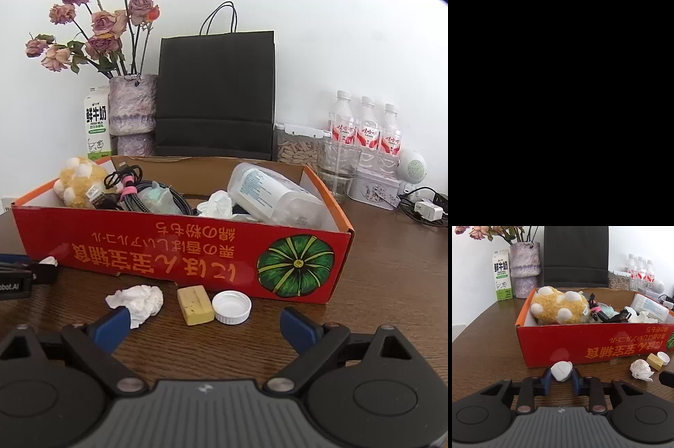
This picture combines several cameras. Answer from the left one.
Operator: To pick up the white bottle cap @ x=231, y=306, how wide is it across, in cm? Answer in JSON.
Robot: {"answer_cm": 2.9}
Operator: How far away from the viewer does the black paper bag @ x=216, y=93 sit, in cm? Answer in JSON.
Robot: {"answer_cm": 44.8}
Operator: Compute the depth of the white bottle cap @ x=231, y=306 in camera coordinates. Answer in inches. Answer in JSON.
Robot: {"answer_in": 7.5}
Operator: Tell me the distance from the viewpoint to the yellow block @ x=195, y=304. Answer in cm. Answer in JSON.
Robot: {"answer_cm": 18.8}
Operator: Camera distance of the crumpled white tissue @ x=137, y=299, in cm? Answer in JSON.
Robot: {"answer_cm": 18.0}
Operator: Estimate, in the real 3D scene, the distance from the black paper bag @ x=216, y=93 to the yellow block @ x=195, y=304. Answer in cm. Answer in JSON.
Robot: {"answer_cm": 44.2}
